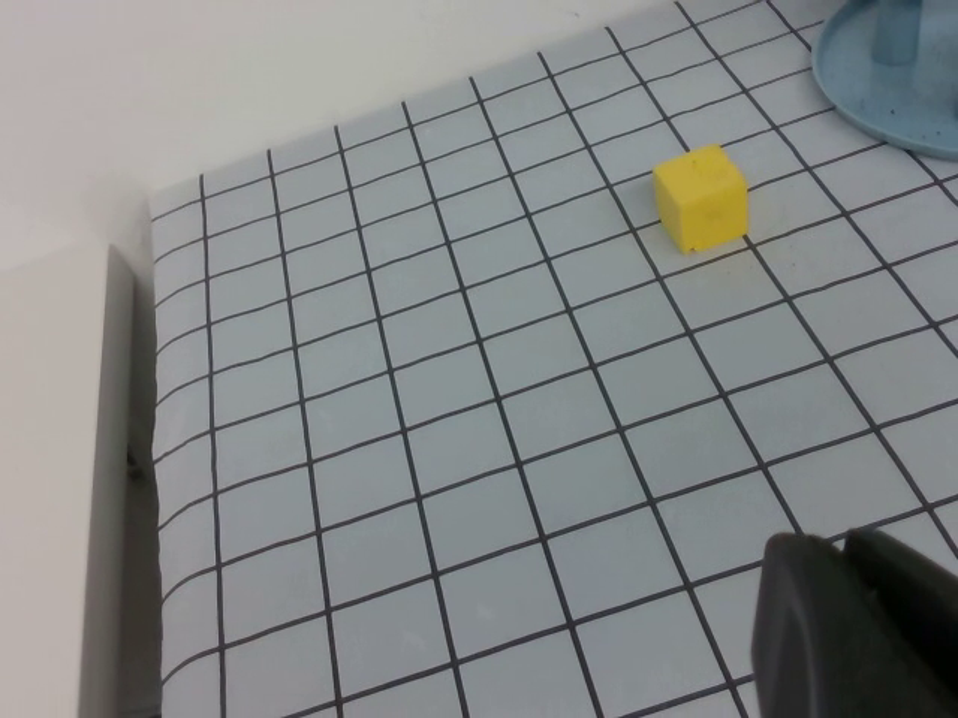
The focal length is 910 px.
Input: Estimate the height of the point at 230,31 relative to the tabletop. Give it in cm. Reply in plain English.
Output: It's 8.7 cm up.
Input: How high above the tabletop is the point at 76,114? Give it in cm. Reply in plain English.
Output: It's 7.1 cm up.
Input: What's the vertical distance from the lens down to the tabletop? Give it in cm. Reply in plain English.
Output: The camera is at 33.9 cm.
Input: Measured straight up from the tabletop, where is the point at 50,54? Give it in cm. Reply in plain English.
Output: Its height is 11.3 cm.
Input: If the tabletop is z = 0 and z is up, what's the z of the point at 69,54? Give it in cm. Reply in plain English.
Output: It's 10.9 cm up.
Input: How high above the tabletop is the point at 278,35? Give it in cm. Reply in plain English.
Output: It's 7.4 cm up.
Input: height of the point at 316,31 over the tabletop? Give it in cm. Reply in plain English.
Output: It's 6.8 cm up.
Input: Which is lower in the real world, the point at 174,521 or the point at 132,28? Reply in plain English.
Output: It's the point at 174,521.
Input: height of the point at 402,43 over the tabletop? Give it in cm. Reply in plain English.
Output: It's 4.0 cm up.
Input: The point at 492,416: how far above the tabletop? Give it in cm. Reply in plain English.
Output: It's 0.0 cm up.
